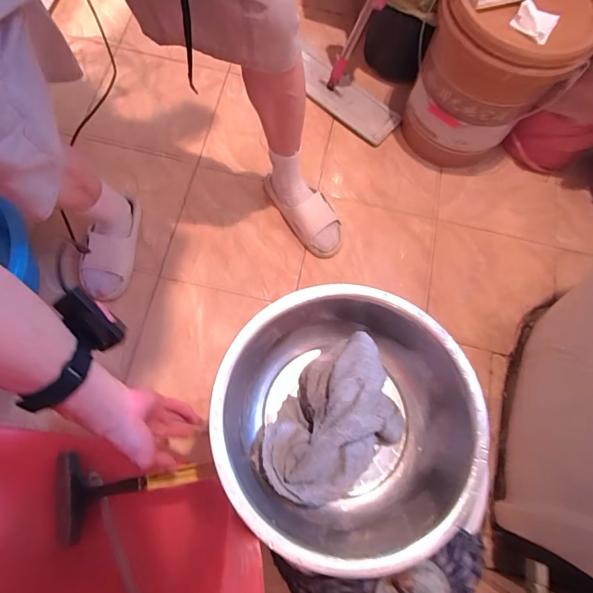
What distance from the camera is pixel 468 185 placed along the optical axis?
1.07 m

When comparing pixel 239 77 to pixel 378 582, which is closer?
pixel 378 582

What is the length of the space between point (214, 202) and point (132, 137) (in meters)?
0.29

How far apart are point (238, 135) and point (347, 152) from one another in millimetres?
293

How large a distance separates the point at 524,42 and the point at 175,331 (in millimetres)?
893

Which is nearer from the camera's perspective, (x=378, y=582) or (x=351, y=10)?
(x=378, y=582)

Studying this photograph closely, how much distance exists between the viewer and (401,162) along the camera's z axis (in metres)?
1.07

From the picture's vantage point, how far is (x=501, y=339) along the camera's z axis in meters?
0.91

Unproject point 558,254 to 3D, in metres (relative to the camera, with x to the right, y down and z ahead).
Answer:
(0.635, -0.098, 0.980)

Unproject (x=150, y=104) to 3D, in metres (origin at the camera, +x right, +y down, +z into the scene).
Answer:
(-0.402, -0.518, 1.061)

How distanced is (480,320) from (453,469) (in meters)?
0.59

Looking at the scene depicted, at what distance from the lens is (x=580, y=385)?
2.167ft

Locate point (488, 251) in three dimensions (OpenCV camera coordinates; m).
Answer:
(0.477, -0.109, 0.998)

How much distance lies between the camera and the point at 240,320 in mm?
862

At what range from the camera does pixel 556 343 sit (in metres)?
0.76

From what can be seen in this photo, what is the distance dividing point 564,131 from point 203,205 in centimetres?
90.8

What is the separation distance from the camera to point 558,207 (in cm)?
106.7

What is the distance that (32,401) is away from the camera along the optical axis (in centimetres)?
32.3

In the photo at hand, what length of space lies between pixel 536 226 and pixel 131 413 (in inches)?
41.75

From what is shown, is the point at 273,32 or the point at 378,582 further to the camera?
the point at 273,32

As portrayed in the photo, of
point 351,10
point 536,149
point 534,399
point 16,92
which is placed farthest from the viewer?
point 351,10

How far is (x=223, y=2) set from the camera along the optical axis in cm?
47.9

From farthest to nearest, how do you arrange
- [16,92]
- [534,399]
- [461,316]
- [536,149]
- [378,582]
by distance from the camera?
[536,149]
[461,316]
[534,399]
[16,92]
[378,582]
